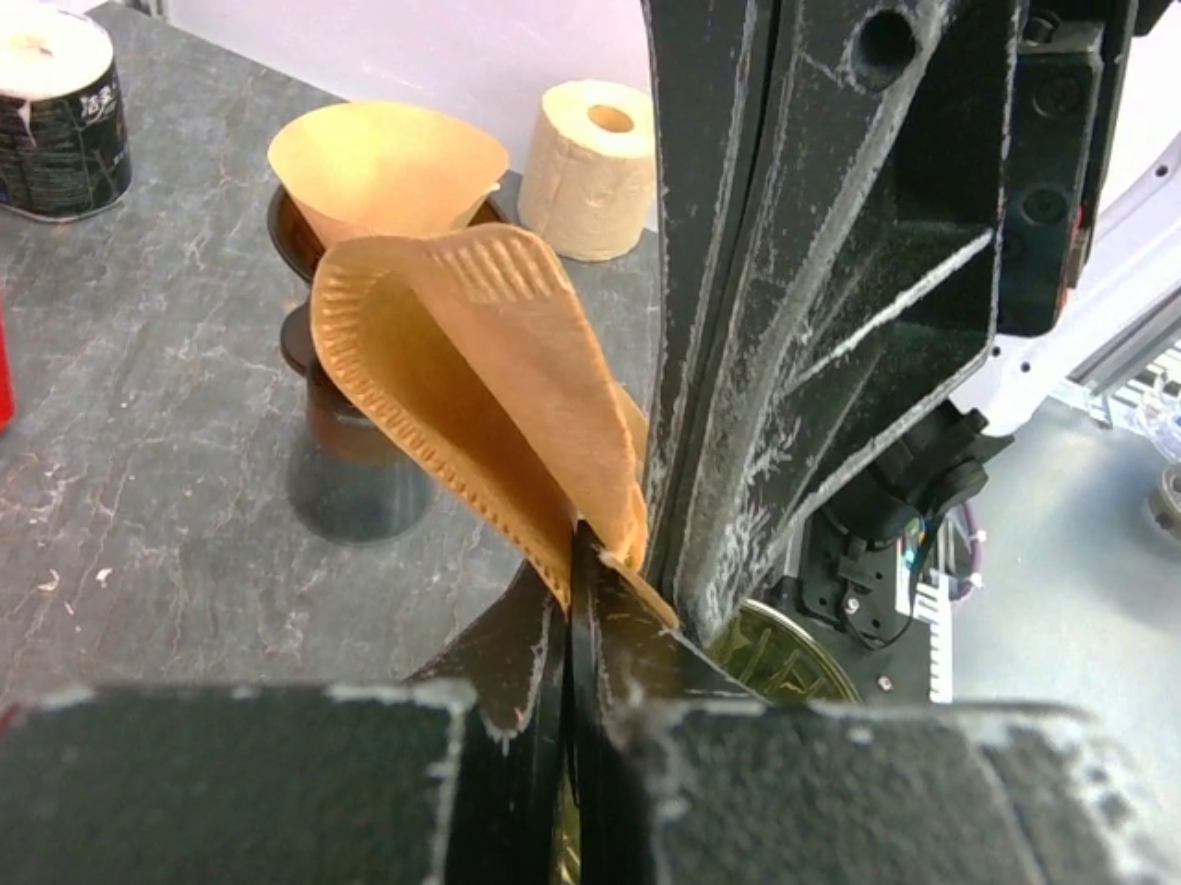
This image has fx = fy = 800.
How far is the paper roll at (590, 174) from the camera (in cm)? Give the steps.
Actual span ≈ 14.9 cm
Edge pixels: (572, 259), (611, 84)
Span in the image = √((611 − 572)² + (259 − 84)²) = 179 px
Depth = focal length × actual span ÷ span in the image = 800 × 14.9 ÷ 179 = 66.6 cm
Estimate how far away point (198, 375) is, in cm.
52.1
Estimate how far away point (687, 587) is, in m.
0.11
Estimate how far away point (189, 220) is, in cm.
60.0
